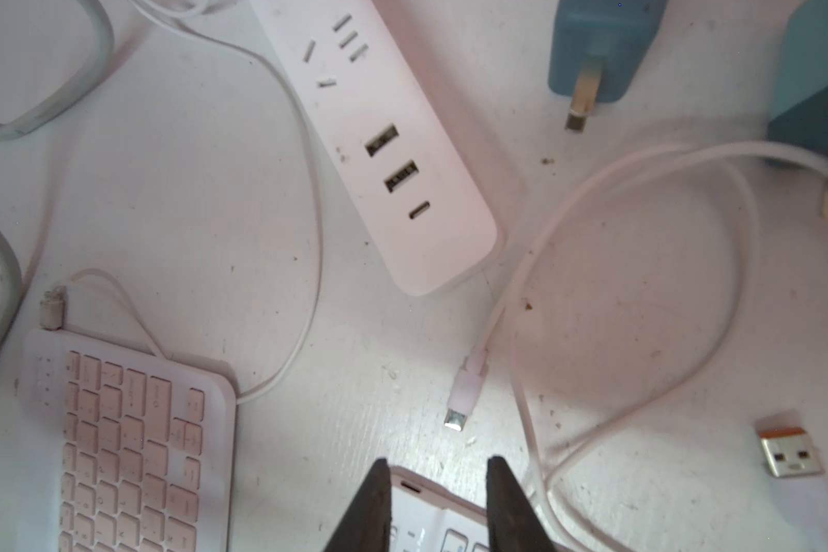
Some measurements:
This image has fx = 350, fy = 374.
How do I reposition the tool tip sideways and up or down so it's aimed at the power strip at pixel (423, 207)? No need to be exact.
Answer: Left: 8 millimeters; up: 55 millimeters.
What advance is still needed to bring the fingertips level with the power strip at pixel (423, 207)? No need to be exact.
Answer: Around 55 millimeters.
